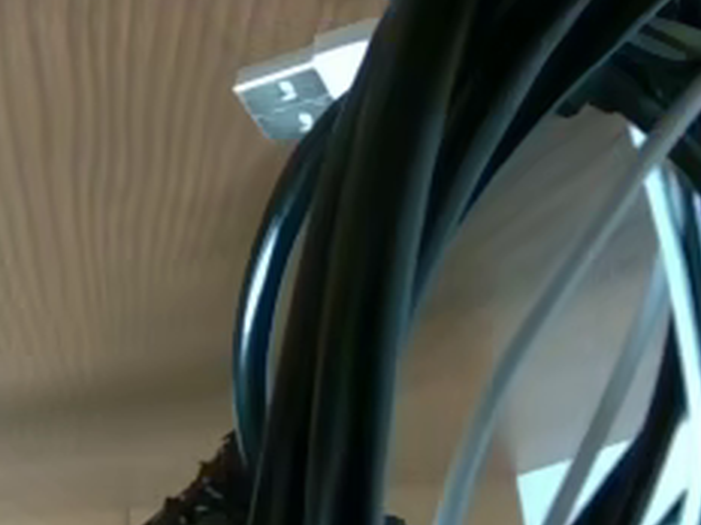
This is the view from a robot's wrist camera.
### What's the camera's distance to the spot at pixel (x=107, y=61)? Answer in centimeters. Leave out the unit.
16.5

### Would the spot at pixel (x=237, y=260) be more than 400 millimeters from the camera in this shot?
No.

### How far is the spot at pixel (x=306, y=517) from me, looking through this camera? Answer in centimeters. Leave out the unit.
7.5

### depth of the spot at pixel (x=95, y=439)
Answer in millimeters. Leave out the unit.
555

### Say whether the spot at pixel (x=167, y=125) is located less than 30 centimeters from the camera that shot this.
Yes.

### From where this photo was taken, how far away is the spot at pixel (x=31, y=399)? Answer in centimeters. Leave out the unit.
43.1

